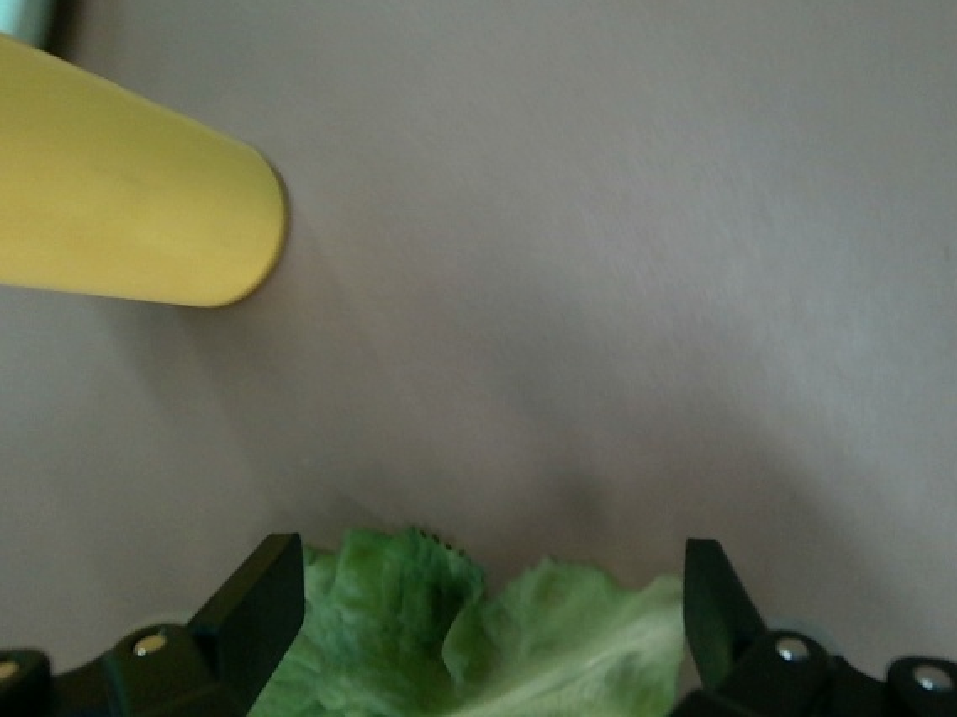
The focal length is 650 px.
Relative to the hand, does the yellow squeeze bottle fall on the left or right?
left
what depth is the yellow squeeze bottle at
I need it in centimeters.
17.5 cm
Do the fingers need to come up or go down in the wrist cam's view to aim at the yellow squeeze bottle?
up
